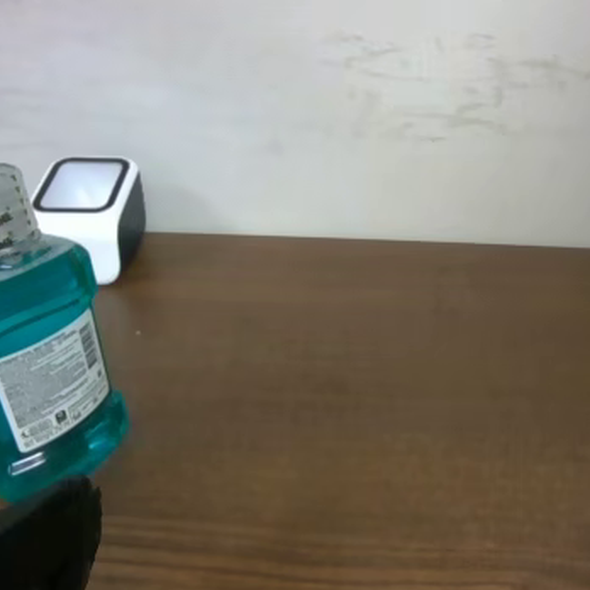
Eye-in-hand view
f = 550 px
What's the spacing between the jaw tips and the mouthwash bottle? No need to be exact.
Around 22 cm

